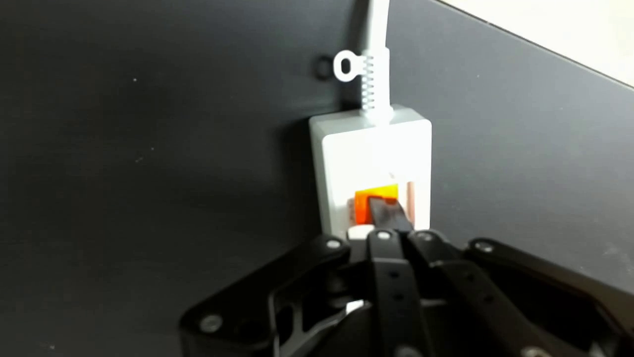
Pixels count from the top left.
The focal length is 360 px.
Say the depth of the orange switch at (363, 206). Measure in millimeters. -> 170 millimeters
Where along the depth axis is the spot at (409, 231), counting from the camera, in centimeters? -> 13.4 centimeters
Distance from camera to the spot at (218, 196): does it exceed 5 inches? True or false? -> true
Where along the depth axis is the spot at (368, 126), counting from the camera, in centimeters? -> 15.8 centimeters
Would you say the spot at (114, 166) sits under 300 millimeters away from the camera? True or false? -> true
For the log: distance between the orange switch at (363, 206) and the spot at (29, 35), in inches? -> 6.3 inches
